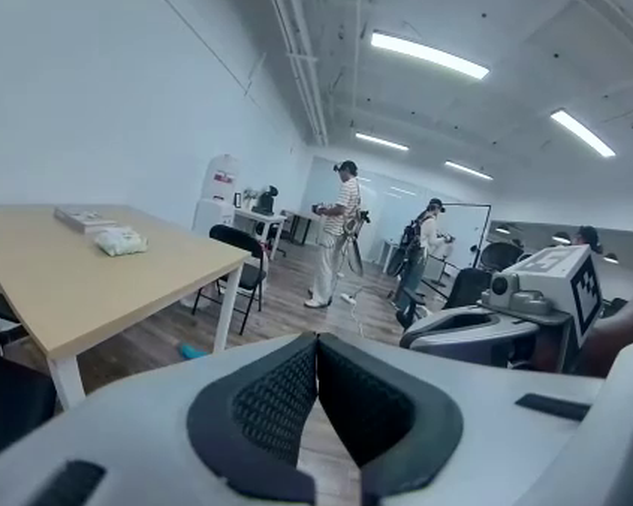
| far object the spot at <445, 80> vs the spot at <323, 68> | The spot at <323, 68>. |
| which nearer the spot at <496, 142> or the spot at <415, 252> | The spot at <415, 252>. |
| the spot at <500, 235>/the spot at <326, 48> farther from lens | The spot at <500, 235>. |
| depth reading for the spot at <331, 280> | 265 centimeters. |
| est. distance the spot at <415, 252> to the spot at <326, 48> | 359 centimeters. |
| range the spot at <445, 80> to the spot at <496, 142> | 246 centimeters. |
